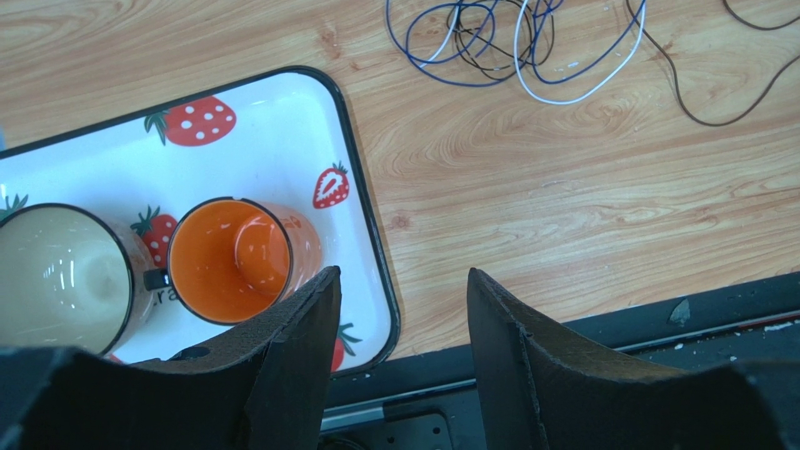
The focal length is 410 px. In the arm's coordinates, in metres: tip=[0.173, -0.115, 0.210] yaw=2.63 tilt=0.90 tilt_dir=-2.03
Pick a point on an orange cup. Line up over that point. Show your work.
Orange cup: pixel (245, 249)
Where the gripper would land: (420, 257)
Gap right in the picture ≈ -0.152 m
Gap up in the picture ≈ 0.004 m
Picture right, in the arm's axes = (cos(yaw), sin(yaw)) = (cos(2.63), sin(2.63)) = (-0.872, 0.490)
Picture up, in the arm's axes = (-sin(yaw), cos(yaw)) = (-0.490, -0.872)
Move = gap right · picture right + gap up · picture up = -0.152 · (-0.872, 0.490) + 0.004 · (-0.490, -0.872) = (0.131, -0.078) m
Target = tip + move = (0.173, -0.115) + (0.131, -0.078) = (0.304, -0.193) m
Distance to move = √(0.131² + (-0.078)²) = 0.152 m
Lined up before the move (within 0.02 m)? 0.152 ≥ 0.02, so no
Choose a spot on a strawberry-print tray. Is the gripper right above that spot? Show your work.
Strawberry-print tray: pixel (251, 139)
Where the gripper would land: (420, 257)
Gap right in the picture ≈ -0.151 m
Gap up in the picture ≈ 0.101 m
Picture right, in the arm's axes = (cos(yaw), sin(yaw)) = (cos(2.63), sin(2.63)) = (-0.872, 0.490)
Picture up, in the arm's axes = (-sin(yaw), cos(yaw)) = (-0.490, -0.872)
Move = gap right · picture right + gap up · picture up = -0.151 · (-0.872, 0.490) + 0.101 · (-0.490, -0.872) = (0.082, -0.162) m
Target = tip + move = (0.173, -0.115) + (0.082, -0.162) = (0.255, -0.277) m
Distance to move = √(0.082² + (-0.162)²) = 0.182 m
Lined up (within 0.02 m)? 0.182 ≥ 0.02, so no
